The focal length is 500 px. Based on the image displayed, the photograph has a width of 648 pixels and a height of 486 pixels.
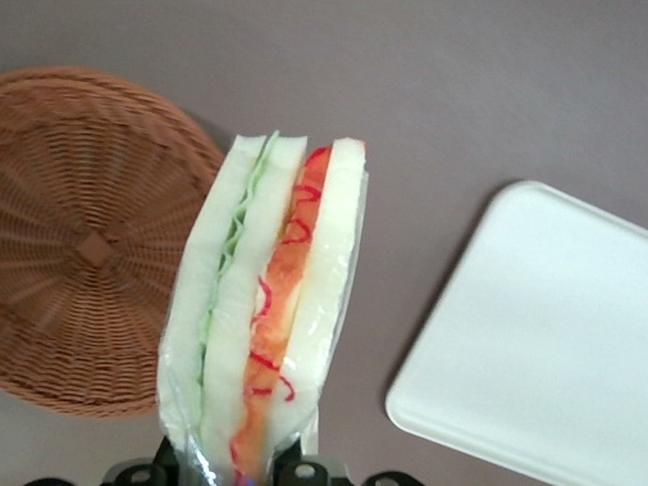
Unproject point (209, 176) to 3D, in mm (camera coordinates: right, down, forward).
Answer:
(-87, -50, 375)

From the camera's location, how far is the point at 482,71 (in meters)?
0.414

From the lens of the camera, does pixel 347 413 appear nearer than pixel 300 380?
No

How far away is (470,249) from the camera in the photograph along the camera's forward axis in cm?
44.9

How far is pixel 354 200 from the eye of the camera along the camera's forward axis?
16.0 cm

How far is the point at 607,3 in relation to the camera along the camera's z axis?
0.404 meters

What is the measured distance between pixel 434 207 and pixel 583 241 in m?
0.138

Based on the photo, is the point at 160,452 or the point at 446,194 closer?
the point at 160,452

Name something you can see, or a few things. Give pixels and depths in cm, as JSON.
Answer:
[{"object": "sandwich", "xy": [264, 316], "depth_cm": 13.8}, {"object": "basket", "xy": [39, 275], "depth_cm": 42.9}]

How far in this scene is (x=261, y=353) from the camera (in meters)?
0.134

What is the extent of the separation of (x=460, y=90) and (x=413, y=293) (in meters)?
0.179

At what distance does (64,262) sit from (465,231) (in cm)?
35.7

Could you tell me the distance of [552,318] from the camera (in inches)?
18.68

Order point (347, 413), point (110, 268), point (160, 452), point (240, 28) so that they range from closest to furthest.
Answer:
point (160, 452) → point (240, 28) → point (110, 268) → point (347, 413)

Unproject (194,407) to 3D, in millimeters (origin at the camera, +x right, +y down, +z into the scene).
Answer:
(-35, 44, 130)

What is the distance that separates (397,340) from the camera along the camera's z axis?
1.565ft

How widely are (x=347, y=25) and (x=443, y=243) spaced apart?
200 mm

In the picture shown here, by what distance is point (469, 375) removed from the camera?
1.599 feet
